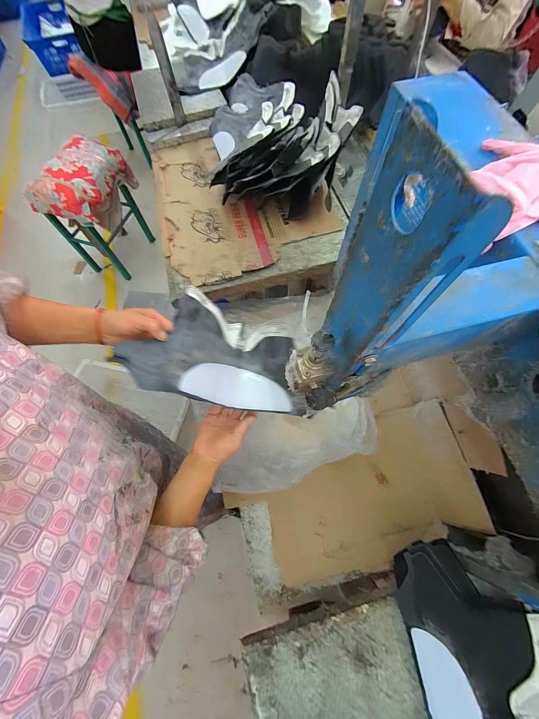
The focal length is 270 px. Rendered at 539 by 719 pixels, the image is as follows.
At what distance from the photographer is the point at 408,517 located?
553 mm

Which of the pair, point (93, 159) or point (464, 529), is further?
point (93, 159)

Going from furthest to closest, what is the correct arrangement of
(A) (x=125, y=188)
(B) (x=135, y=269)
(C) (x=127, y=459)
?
(B) (x=135, y=269) → (A) (x=125, y=188) → (C) (x=127, y=459)

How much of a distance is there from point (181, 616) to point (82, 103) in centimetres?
305.4

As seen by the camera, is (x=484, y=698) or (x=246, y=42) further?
(x=246, y=42)

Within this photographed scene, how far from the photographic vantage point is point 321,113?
28.50 inches

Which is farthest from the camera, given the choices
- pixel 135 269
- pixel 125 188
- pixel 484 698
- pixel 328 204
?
pixel 135 269

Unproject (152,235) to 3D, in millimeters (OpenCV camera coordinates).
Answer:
(-722, -767, 1646)

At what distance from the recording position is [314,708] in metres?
0.408

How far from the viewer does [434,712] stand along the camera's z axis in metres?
0.381

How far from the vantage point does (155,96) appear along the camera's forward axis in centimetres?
93.4

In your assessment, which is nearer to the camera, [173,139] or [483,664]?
[483,664]

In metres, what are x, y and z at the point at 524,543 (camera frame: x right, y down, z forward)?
(0.395, 0.286, 0.413)

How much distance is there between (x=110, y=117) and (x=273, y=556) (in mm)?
2733

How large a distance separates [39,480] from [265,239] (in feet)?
2.240

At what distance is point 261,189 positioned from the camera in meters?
0.642

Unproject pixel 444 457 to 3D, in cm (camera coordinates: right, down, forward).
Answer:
(35.8, 19.9, 54.3)

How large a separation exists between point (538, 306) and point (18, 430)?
17.25 inches

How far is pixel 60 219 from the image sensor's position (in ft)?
4.195

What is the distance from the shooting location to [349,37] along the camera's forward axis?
78.1 centimetres

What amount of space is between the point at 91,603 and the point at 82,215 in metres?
1.433

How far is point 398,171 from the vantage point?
0.123 m

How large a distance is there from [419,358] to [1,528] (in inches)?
13.86
